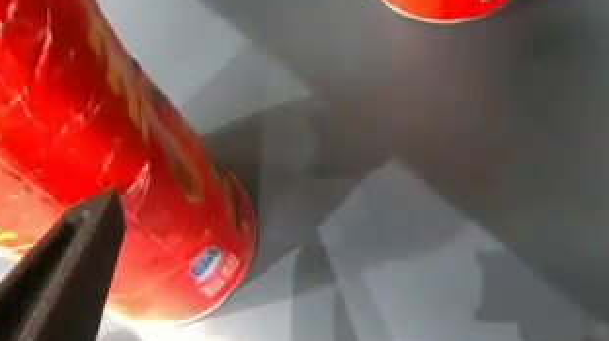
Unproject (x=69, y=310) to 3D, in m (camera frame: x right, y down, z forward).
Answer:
(-0.035, 0.021, 0.095)

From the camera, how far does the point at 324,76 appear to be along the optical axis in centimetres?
27.7

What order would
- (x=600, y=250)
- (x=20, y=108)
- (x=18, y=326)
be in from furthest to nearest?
1. (x=600, y=250)
2. (x=20, y=108)
3. (x=18, y=326)

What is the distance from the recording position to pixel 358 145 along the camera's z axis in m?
0.261

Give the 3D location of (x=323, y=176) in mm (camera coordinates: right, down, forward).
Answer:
(8, 3, 257)

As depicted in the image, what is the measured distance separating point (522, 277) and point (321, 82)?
0.115m

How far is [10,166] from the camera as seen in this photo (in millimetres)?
125

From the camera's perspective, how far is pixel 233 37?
0.291m

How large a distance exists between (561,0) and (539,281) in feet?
0.410

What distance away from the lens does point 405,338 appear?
0.225 metres

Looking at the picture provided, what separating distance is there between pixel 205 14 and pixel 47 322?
0.230 m

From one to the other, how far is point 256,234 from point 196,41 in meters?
0.097

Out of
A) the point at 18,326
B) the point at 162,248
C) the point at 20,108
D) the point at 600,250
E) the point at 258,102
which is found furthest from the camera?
the point at 258,102

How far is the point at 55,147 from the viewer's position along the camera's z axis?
12.8 cm

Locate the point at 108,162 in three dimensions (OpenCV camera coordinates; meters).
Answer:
(-0.043, -0.001, 0.142)

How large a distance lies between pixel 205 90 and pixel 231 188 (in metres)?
0.069

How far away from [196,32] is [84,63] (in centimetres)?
17.4

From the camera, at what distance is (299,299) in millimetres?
237

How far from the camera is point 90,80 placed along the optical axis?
0.129 metres

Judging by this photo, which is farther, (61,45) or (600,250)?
(600,250)

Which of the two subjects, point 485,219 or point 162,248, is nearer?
point 162,248

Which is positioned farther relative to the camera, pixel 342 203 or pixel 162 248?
pixel 342 203

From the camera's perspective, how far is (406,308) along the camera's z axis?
230 millimetres
